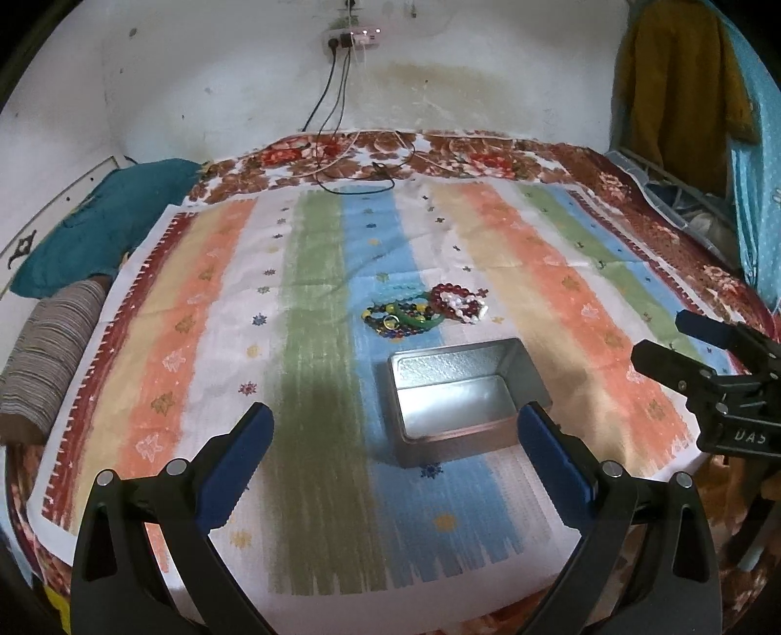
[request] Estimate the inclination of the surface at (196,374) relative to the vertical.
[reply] 90°
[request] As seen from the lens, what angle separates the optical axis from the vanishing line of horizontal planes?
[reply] 46°
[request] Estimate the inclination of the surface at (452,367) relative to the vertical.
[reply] 5°
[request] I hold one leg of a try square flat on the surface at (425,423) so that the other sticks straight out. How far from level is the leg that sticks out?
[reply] 88°
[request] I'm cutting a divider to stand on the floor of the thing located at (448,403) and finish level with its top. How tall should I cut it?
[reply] 59 millimeters
